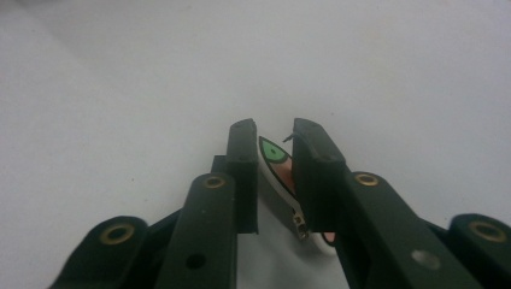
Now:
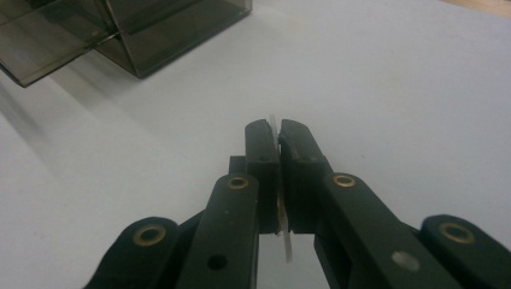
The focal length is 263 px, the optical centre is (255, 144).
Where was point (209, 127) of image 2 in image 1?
[156, 60]
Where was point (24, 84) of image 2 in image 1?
out of view
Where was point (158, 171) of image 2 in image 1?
[82, 105]
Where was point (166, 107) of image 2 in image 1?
[104, 30]
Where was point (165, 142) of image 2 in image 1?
[97, 71]
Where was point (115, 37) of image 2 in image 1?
out of view
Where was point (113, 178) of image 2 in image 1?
[18, 107]
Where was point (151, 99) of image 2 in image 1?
[84, 17]
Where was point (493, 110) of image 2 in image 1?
[467, 82]
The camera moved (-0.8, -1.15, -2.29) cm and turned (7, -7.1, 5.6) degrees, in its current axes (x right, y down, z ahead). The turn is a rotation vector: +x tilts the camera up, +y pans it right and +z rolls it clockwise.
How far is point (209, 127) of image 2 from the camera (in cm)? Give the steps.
In image 1: (156, 60)
Lens distortion: small
Corrected for the turn = (156, 60) rotated by (-7, 7.1, -5.6) degrees = (188, 104)
Parallax in y = 104 - 127 = -23 px
Pixels from centre = 104 - 144 = -40 px
Depth = (focal length * move down - pixels from centre * move ahead) / parallax = (263 * (-1.15) - (-40) * (-2.29)) / (-23) = (-302.45 - 91.6) / (-23) = -394.05 / (-23) = 17.1 cm
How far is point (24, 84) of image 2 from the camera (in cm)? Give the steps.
In image 1: out of view, so can't triangulate
Depth by eye ~ 14.2 cm
